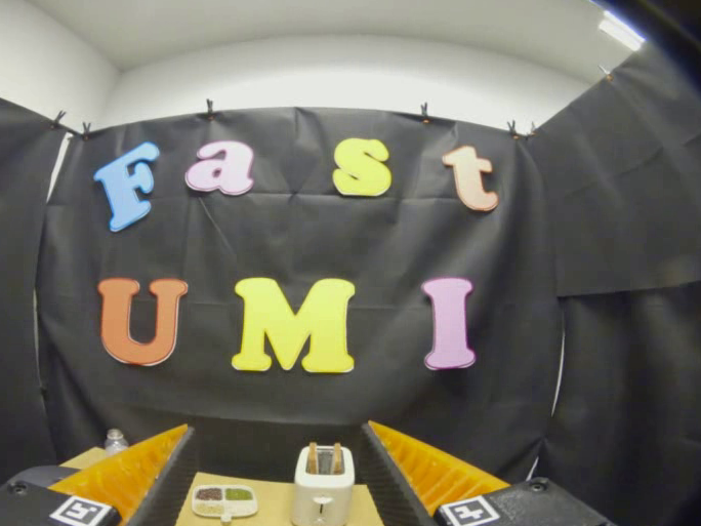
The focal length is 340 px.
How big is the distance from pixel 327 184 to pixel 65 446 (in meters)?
1.485

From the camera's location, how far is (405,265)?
103.2 cm

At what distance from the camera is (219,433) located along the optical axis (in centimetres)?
80.7

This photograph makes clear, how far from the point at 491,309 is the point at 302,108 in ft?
3.568

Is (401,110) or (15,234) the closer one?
(15,234)

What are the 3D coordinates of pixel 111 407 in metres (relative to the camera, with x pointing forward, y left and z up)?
(0.761, 0.760, -0.528)

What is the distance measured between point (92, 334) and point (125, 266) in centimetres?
29.8

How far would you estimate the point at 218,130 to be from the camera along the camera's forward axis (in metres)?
1.126

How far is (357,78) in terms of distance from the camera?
5.392 ft

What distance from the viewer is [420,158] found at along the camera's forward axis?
1.176 metres

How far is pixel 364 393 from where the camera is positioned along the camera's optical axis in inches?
35.25

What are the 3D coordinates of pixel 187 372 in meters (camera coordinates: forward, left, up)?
(0.853, 0.485, -0.374)

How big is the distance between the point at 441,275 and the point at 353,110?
808 millimetres

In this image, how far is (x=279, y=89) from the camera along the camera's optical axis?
158.8 cm

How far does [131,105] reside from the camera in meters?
1.558

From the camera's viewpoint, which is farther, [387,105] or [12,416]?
[387,105]

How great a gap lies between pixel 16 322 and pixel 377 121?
5.149 feet

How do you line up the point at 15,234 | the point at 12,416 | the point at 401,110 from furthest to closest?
the point at 401,110, the point at 15,234, the point at 12,416

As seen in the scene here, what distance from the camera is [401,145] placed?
1188mm

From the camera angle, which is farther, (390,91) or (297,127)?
(390,91)

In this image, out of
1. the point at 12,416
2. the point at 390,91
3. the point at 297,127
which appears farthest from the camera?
the point at 390,91

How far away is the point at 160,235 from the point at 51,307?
1.705ft

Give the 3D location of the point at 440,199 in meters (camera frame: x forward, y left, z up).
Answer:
(1.110, -0.321, 0.254)
